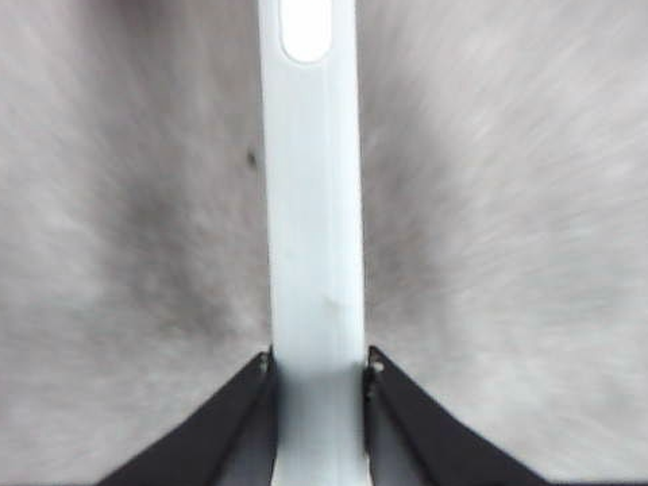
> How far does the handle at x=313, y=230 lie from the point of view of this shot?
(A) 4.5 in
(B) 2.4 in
(A)
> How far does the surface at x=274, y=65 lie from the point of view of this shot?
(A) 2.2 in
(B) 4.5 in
(B)
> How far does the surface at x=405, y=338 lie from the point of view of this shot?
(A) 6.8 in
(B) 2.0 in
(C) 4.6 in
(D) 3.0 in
(A)
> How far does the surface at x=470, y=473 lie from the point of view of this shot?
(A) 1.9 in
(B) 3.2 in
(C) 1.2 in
(B)
